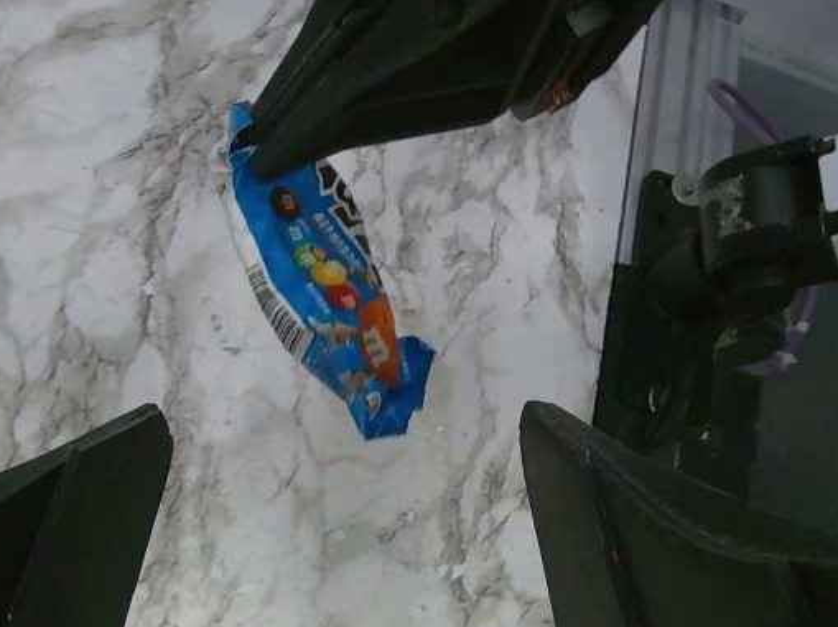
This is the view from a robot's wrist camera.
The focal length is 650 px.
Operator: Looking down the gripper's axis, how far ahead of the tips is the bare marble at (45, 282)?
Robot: about 0.200m
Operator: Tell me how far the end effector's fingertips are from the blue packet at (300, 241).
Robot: about 0.075m
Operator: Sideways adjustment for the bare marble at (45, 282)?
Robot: left 0.194m
